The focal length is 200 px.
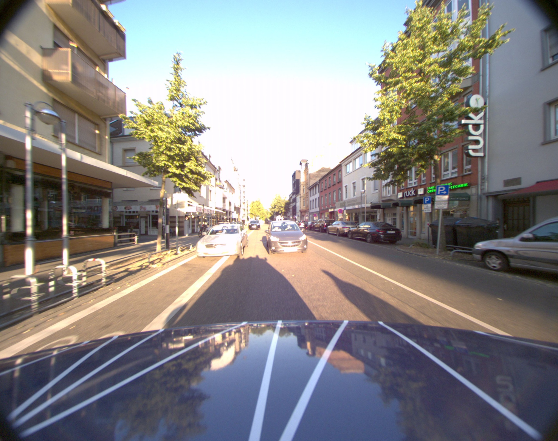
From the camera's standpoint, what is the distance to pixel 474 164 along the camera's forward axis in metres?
10.6

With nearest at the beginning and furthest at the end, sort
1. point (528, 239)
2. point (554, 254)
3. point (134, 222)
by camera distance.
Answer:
1. point (554, 254)
2. point (528, 239)
3. point (134, 222)

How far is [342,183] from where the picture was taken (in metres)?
28.6

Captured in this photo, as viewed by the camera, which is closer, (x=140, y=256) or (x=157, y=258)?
(x=157, y=258)

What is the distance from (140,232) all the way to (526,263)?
26490 mm

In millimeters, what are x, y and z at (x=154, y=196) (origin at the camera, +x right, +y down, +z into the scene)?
(-12968, -2649, 20192)

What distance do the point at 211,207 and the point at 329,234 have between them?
65.6 ft

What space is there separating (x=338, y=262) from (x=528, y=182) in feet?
30.2

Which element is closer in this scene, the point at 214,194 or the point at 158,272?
the point at 158,272

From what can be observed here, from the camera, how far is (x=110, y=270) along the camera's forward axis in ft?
22.6

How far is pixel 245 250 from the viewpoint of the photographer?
35.0 ft

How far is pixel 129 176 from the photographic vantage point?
9.67 metres

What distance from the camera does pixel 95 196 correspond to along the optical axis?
9833 mm

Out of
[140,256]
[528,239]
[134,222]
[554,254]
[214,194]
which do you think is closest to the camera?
[554,254]

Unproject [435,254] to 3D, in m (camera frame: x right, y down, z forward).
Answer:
(7.06, 1.45, 8.91)

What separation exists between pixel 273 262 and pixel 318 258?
6.14ft

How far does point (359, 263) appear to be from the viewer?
23.5 ft

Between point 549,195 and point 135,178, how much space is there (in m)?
16.9

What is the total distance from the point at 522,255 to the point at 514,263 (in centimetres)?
29

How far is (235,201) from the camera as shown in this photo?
5703cm

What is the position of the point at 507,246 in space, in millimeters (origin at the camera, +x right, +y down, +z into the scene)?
(6347, 669, 5473)

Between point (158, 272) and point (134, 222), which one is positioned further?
point (134, 222)

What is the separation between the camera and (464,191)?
437 inches
